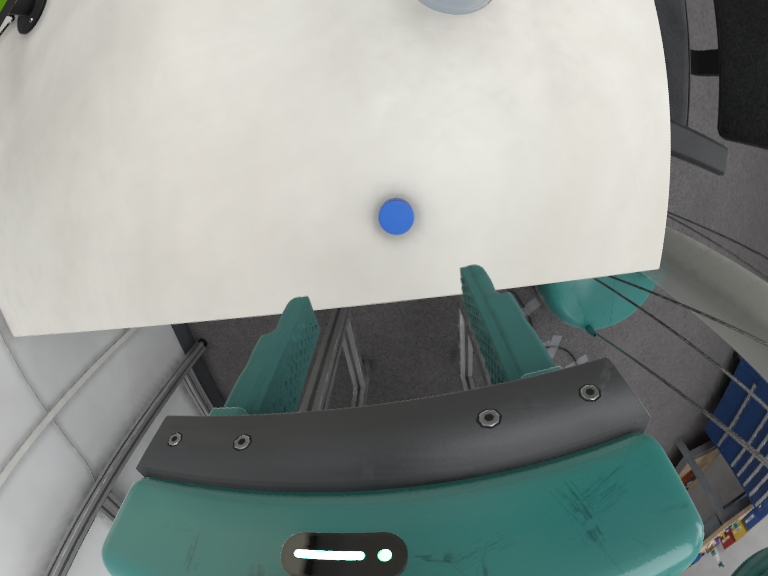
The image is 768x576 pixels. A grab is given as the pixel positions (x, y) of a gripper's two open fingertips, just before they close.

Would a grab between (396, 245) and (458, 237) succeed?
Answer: No

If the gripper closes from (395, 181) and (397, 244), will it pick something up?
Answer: Yes

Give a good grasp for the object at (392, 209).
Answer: [[369, 214], [423, 213]]

